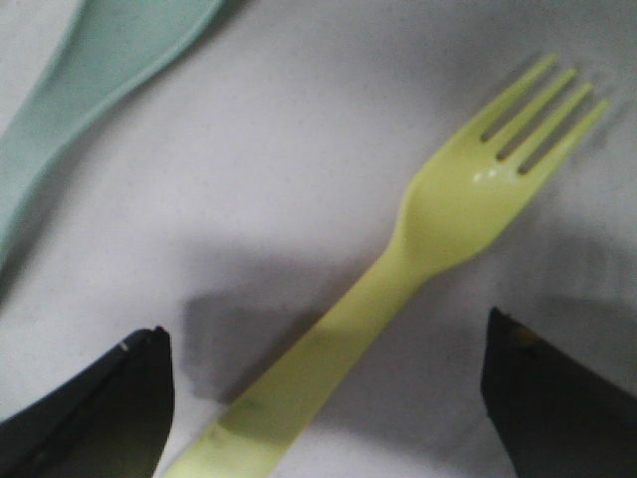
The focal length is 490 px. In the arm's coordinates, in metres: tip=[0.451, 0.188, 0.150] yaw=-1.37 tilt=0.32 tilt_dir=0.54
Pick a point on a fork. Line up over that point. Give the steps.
Fork: at (472, 188)
Where the gripper would land: (333, 344)
Gap right in the image: about 0.037 m
Gap up in the image: about 0.040 m
Image right, in the arm's axes = (cos(yaw), sin(yaw)) = (cos(-1.37), sin(-1.37)) = (0.199, -0.980)
Image up, in the arm's axes = (-sin(yaw), cos(yaw)) = (0.980, 0.199)
Move = gap right * image right + gap up * image up = 0.037 * (0.199, -0.980) + 0.040 * (0.980, 0.199) = (0.047, -0.028) m
Target = tip + move = (0.451, 0.188) + (0.047, -0.028) = (0.498, 0.160) m
Length of the move = sqrt(0.047^2 + (-0.028)^2) = 0.055 m
Already lined up (within 0.02 m)? 0.055 >= 0.02, so no
